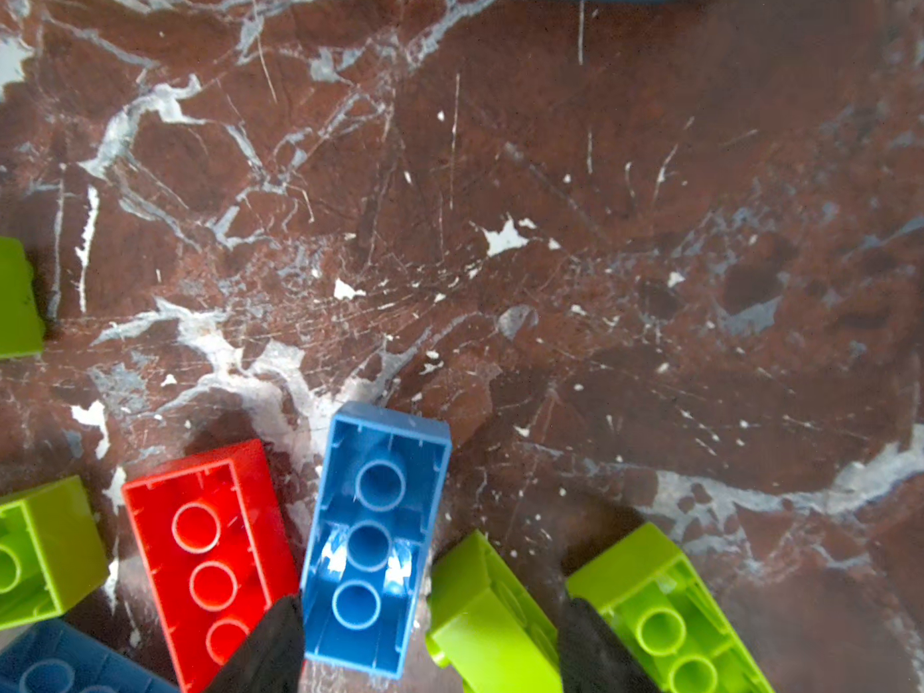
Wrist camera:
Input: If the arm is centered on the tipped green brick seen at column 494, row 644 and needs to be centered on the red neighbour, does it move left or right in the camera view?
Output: left
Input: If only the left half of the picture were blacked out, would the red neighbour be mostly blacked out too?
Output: yes
